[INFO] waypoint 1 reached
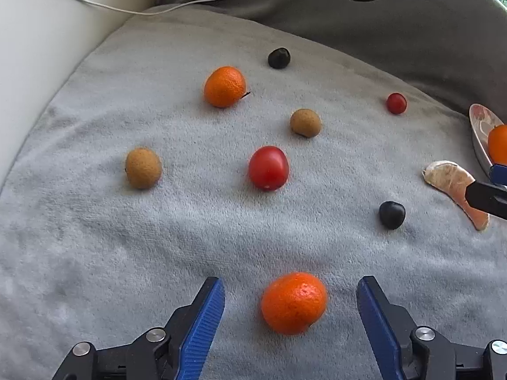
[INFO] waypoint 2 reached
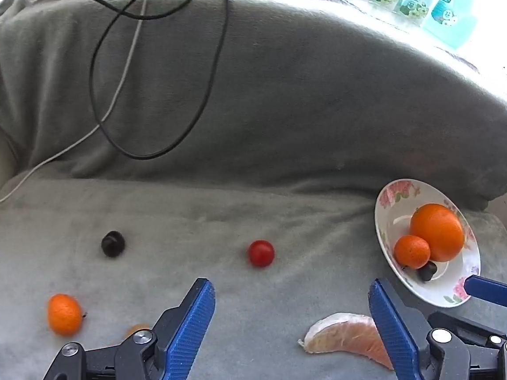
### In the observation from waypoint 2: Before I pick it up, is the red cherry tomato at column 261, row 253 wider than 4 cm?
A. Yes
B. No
B

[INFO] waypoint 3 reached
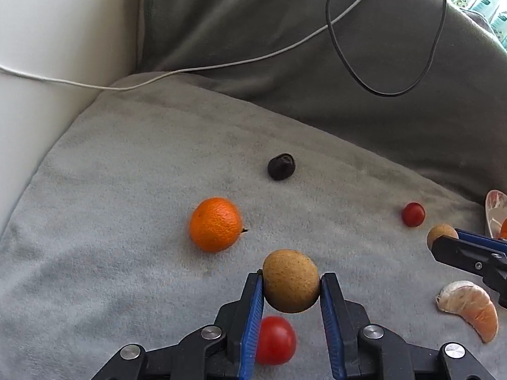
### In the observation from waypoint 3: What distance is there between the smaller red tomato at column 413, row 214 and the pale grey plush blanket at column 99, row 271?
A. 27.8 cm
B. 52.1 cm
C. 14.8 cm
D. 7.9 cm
A

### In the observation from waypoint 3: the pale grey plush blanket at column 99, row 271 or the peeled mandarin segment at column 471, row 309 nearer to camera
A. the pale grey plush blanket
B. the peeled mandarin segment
A

